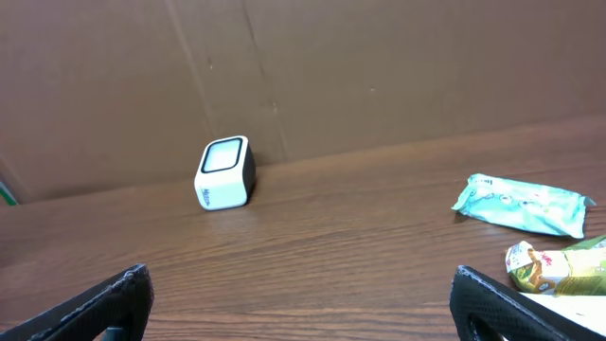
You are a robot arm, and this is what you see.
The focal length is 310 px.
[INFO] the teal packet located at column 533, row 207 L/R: Right
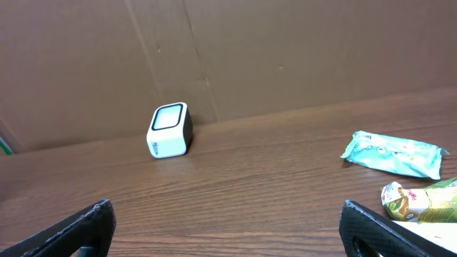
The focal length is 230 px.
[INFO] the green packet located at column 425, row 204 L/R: Right
